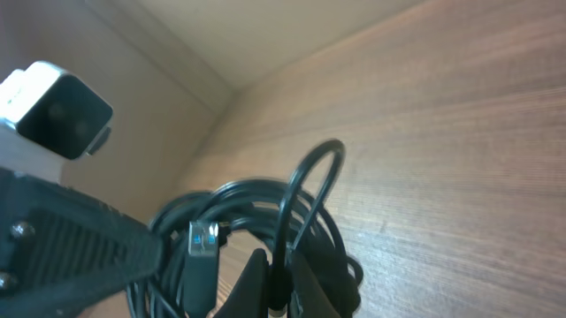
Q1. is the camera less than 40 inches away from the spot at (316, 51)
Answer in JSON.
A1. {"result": true}

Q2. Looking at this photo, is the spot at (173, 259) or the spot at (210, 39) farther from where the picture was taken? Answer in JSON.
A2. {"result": "spot at (210, 39)"}

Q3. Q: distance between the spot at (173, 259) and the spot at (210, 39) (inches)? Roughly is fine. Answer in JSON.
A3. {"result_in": 30}

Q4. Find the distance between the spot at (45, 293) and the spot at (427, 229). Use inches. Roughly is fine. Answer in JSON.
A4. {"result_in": 10}

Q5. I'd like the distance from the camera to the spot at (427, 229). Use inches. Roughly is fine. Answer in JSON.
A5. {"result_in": 9}

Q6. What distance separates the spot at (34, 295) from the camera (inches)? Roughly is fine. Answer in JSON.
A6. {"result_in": 4}

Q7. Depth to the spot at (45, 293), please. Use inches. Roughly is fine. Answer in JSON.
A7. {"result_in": 4}

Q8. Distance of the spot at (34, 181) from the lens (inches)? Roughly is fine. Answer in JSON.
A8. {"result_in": 5}

